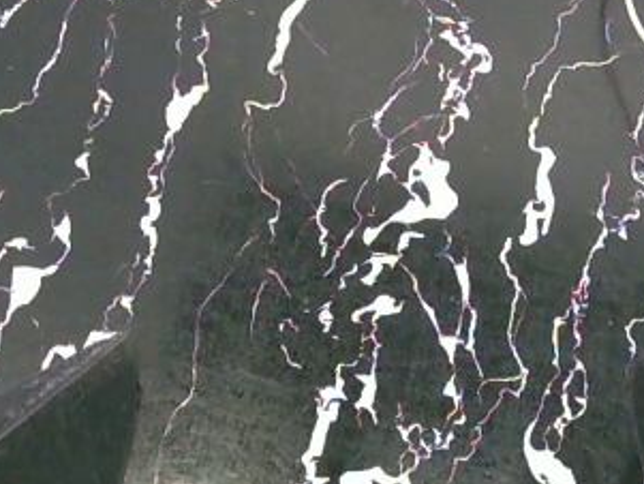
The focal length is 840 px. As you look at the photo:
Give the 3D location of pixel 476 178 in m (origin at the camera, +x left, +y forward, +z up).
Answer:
(-0.074, 0.398, 0.030)

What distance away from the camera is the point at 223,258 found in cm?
38.5

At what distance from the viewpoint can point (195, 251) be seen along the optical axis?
0.387 m

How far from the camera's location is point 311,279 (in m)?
0.382

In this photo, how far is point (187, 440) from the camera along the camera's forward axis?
35.9cm

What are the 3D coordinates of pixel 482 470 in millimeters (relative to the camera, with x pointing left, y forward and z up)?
(-69, 353, -98)

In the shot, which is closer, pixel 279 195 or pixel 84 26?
pixel 279 195

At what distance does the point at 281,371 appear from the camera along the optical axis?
36.8 centimetres

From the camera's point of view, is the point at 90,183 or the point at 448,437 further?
the point at 90,183

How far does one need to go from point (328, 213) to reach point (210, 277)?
0.201 ft

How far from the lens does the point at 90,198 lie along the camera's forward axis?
395 millimetres

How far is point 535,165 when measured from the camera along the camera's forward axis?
1.312 ft

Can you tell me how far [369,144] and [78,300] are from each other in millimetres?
151

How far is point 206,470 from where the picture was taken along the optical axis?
0.355m

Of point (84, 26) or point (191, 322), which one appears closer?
point (191, 322)

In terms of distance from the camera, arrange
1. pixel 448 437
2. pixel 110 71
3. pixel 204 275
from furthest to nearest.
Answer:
pixel 110 71 → pixel 204 275 → pixel 448 437

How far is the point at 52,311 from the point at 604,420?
0.248 meters

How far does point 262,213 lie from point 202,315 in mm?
55

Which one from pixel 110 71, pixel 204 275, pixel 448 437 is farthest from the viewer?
pixel 110 71

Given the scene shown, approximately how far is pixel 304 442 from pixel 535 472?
10.1cm

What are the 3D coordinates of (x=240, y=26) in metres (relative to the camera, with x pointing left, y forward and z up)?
(0.040, 0.426, 0.108)

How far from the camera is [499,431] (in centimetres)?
35.8

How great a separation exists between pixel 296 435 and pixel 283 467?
0.014 m
